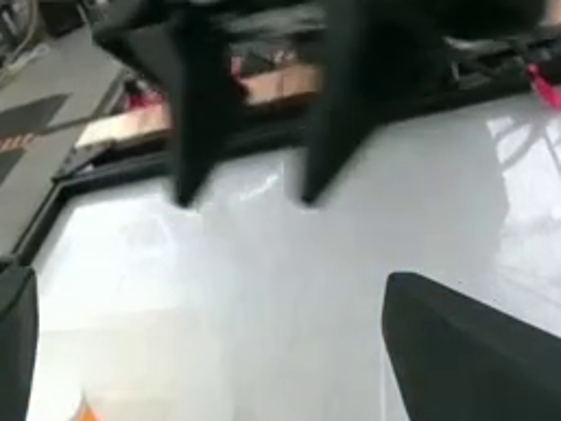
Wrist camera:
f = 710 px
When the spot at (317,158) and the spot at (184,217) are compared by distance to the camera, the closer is the spot at (317,158).
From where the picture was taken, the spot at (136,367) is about 0.49m away.
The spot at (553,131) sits 0.57m from the camera.
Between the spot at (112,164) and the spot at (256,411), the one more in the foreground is the spot at (256,411).
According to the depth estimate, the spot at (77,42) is 4.16m from the camera.
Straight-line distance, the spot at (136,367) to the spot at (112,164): 0.30m.
